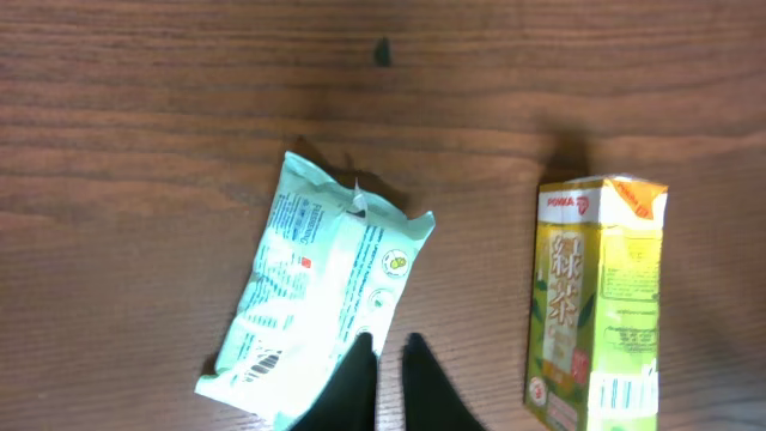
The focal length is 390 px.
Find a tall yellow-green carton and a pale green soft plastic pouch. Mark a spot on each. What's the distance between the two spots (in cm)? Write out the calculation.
Tall yellow-green carton: at (591, 393), depth ≈ 17.3 cm
Pale green soft plastic pouch: at (341, 241), depth ≈ 18.4 cm
Difference across the image ≈ 13.2 cm
Depth difference = 18.4 - 17.3 = 1.1 cm
Straight-line distance = sqrt(difference across the image^2 + depth difference^2) = sqrt(13.2^2 + 1.1^2) = 13.2 cm
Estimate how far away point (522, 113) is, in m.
0.231
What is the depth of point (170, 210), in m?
0.199
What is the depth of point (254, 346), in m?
0.187
